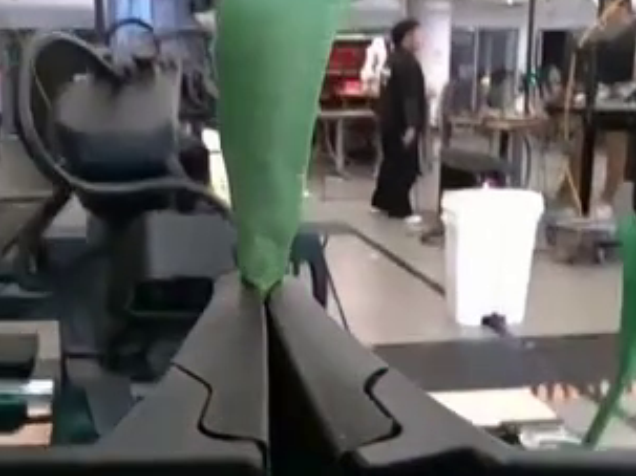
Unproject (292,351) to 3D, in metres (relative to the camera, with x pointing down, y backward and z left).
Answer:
(0.013, -0.081, 0.003)

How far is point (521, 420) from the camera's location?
0.722m

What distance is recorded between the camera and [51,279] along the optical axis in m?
0.913

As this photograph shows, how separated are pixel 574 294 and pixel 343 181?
7.672 ft

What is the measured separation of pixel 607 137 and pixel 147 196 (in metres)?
5.104

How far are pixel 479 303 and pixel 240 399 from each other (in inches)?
139.26

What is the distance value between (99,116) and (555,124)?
206.96 inches

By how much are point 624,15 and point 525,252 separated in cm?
235.6

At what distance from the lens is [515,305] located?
11.586 feet

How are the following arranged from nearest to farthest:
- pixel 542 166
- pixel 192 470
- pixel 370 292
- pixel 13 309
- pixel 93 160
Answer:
pixel 192 470
pixel 93 160
pixel 13 309
pixel 370 292
pixel 542 166

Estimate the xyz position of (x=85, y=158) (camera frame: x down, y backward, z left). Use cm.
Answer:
(-3.8, -31.2, 11.2)

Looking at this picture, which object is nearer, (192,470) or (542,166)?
(192,470)

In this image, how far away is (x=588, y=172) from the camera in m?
5.025

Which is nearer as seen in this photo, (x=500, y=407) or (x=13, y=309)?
(x=500, y=407)

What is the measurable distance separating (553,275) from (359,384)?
4.525m

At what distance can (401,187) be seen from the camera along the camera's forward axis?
5.388m

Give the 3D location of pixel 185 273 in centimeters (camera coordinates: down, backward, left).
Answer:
(1.6, -29.5, 5.9)

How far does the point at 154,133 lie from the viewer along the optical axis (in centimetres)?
31.6

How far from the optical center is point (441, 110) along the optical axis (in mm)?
5535

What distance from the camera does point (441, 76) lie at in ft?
18.144

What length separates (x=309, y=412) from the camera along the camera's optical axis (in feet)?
0.245

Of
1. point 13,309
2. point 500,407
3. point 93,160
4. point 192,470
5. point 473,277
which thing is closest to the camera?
point 192,470

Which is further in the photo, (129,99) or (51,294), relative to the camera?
(51,294)
